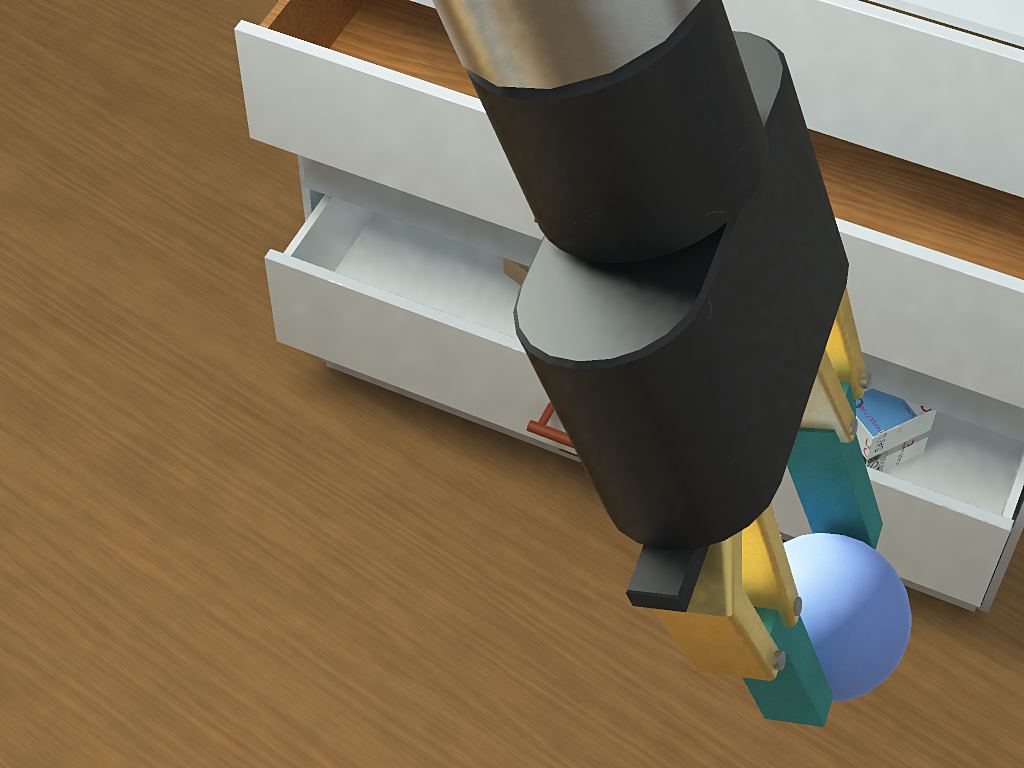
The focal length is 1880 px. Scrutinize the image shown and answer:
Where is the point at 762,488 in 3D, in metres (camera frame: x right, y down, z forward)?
(0.052, 0.022, 0.394)

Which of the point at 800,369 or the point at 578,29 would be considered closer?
the point at 578,29

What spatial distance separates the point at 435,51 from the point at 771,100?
135.0 centimetres

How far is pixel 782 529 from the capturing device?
1731 mm

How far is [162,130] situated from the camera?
2249mm

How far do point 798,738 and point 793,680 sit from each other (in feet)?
4.46

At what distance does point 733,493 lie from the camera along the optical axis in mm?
388

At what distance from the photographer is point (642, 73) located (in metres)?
0.34

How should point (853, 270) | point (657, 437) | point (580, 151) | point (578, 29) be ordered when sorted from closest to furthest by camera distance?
point (578, 29)
point (580, 151)
point (657, 437)
point (853, 270)

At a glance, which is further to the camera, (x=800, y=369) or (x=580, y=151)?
(x=800, y=369)

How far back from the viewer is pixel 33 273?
2113mm

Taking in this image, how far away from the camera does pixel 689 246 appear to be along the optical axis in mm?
368

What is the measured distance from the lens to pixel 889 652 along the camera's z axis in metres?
0.48

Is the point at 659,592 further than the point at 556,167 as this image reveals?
Yes

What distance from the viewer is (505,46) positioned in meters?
0.33

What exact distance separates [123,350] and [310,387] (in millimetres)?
212

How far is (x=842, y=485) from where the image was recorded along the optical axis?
484mm

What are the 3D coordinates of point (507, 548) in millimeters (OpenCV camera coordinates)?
(-5, 166, 1899)

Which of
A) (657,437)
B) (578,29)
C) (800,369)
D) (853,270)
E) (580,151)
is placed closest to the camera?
(578,29)

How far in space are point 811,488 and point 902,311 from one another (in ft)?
3.25

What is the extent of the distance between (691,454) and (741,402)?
0.01 meters

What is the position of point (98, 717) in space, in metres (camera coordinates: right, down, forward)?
(-0.392, 0.316, 1.783)

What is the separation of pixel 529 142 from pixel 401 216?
4.681ft
